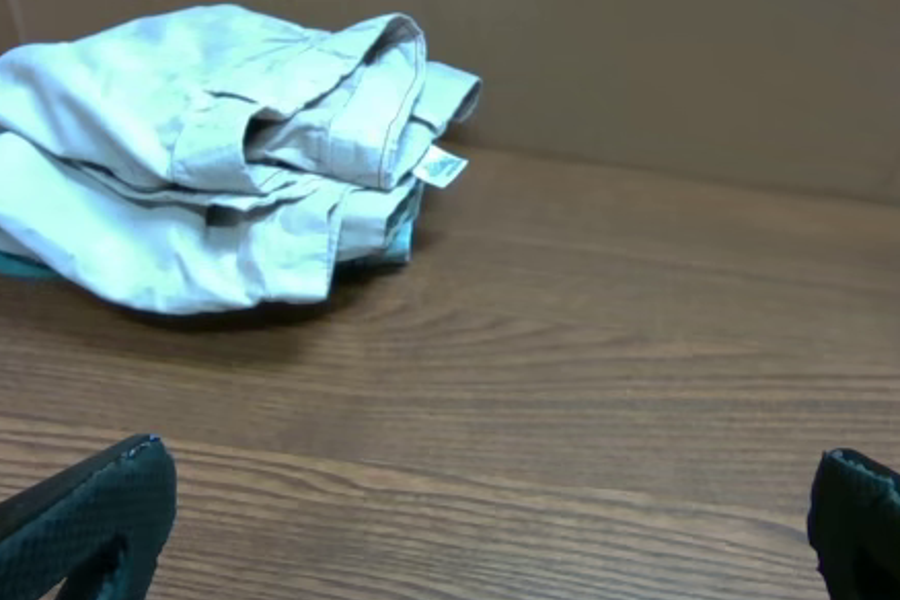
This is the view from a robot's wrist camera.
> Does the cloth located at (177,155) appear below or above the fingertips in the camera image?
In the camera image, the cloth located at (177,155) is above the fingertips.
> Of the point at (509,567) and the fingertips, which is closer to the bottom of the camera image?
The point at (509,567) is nearer the bottom of the camera image than the fingertips.
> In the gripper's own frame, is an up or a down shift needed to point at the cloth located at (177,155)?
For pointing at the cloth located at (177,155), the required vertical shift in the end effector's frame is down.
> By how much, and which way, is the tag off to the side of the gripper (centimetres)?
Centering the tool tip on the tag calls for a sideways translation of 3.9cm left.
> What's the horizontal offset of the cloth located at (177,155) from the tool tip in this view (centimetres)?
The side-to-side move that centers the gripper on the cloth located at (177,155) is 15.9cm left.
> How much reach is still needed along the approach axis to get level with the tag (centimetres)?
The along-axis distance from the fingertips to the tag works out to 33.4cm.
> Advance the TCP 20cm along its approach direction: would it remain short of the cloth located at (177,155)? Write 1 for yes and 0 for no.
1
